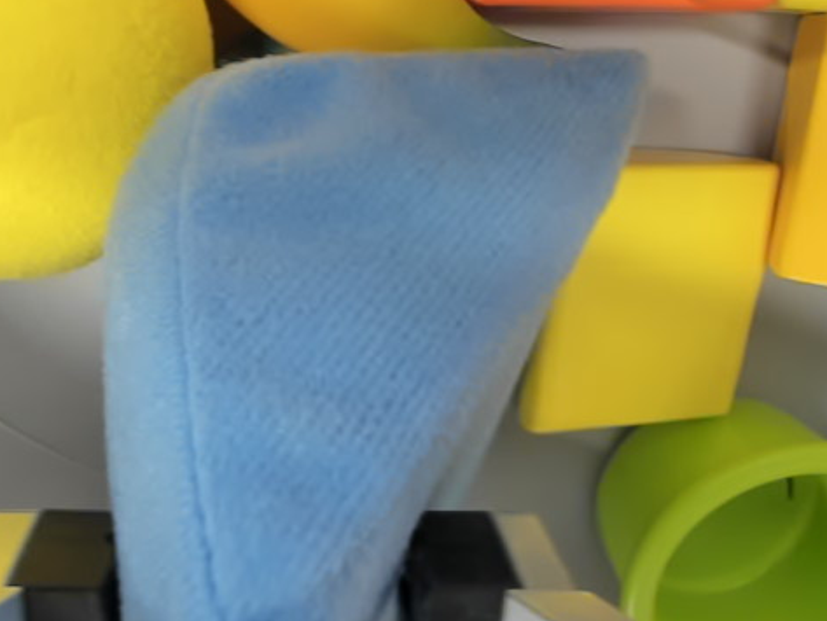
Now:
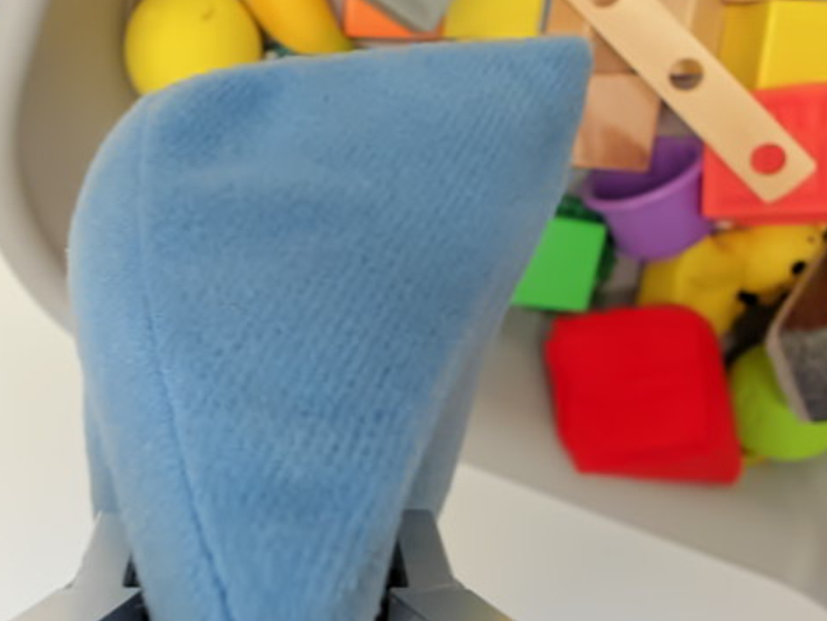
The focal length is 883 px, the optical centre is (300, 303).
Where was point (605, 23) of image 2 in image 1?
out of view
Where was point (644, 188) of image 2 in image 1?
out of view
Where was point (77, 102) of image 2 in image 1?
out of view
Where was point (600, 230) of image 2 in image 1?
out of view
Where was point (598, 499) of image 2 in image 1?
out of view
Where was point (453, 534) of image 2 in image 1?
out of view
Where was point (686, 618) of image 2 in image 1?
out of view
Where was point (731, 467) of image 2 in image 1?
out of view
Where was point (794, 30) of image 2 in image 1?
out of view
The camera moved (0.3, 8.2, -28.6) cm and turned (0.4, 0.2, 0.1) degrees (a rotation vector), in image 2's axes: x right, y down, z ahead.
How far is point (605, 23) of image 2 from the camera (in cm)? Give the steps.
Same point in image 1: out of view, so can't triangulate
Depth by eye ≈ 38.4 cm
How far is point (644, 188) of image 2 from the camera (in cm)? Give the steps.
Same point in image 1: out of view, so can't triangulate
Depth by eye ≈ 44.5 cm
